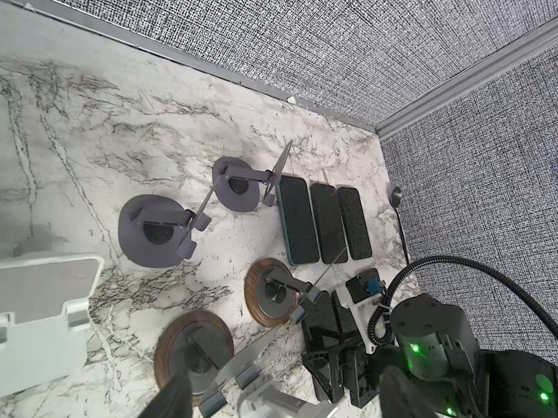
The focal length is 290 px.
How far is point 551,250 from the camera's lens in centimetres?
61.4

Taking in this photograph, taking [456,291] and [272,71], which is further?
[456,291]

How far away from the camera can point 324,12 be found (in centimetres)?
48.8

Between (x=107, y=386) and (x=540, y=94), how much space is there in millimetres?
901

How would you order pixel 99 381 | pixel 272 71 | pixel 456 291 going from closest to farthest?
pixel 99 381
pixel 272 71
pixel 456 291

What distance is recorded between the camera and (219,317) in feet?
1.184

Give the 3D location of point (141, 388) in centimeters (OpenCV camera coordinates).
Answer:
(-13.8, 16.9, 29.1)

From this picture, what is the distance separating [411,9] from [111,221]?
0.569 m

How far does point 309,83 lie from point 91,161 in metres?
0.459

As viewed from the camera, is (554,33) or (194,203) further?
(554,33)

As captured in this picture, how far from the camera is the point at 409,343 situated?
0.903ft

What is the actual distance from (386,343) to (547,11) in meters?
0.693

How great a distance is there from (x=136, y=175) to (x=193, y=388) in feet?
0.767

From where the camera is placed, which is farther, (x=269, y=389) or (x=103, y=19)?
(x=103, y=19)

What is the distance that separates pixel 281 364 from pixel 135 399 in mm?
190

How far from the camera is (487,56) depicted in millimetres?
682

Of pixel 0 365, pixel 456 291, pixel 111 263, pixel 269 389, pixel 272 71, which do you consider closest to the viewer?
pixel 0 365

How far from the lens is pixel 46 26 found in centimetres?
33.6

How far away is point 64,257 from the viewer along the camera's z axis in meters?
0.184

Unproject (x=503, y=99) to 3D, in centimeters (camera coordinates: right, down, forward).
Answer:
(52.4, -23.8, 68.1)

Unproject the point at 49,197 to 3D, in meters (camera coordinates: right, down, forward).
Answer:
(-0.224, -0.010, 0.290)

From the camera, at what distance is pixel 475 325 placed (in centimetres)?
71.1

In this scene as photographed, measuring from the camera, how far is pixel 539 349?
0.623m
